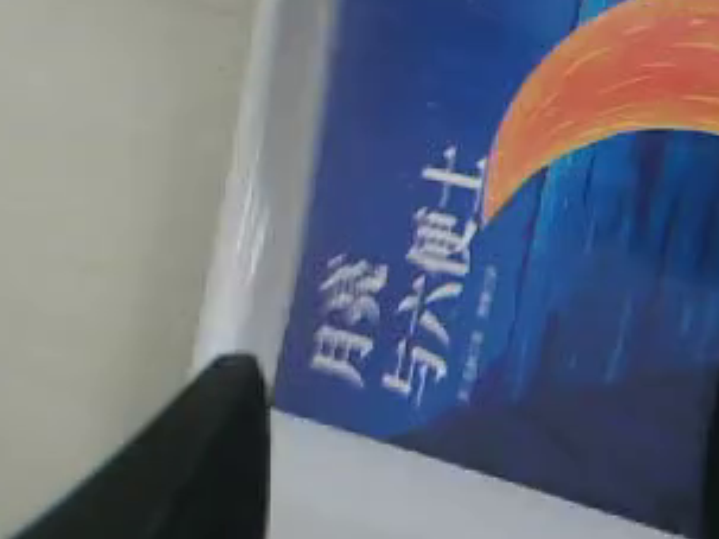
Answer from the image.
What's the length of the vector from the surface at <606, 98> to the surface at <444, 13>?
5 cm.
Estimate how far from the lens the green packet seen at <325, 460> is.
I can't tell, because I don't see any green packet.
what is distance of the blue book seen at <694, 226> to the camera
31 cm.
does the surface at <202, 148> exceed 20 cm in distance from the camera
True or false?
True.
